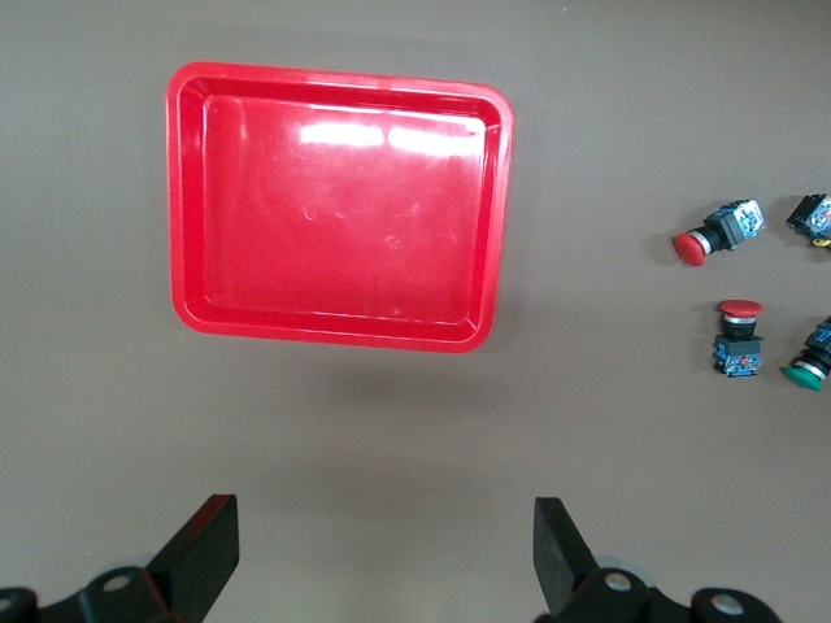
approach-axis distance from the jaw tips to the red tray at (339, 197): 368 mm
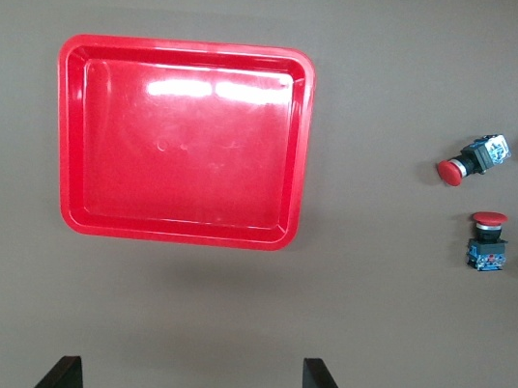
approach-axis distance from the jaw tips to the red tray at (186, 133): 368 mm
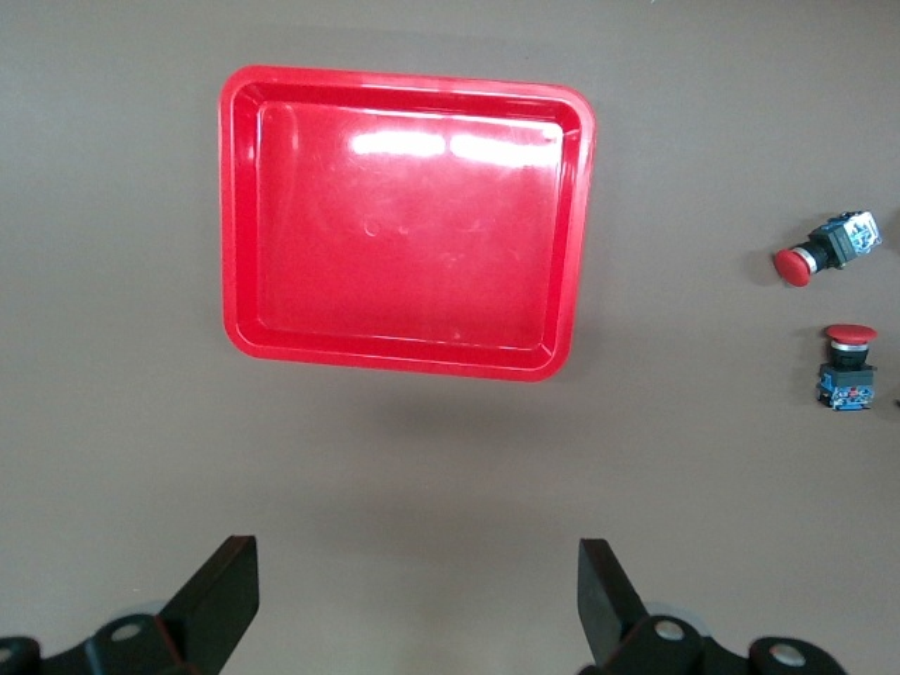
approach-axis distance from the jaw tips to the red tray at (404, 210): 366 mm
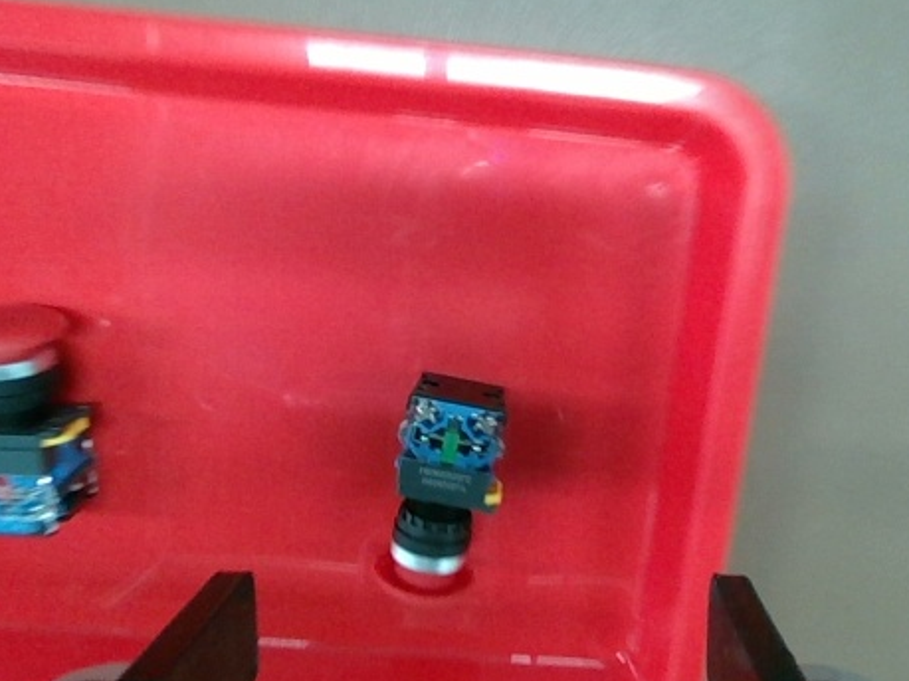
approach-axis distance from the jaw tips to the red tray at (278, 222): 118 mm
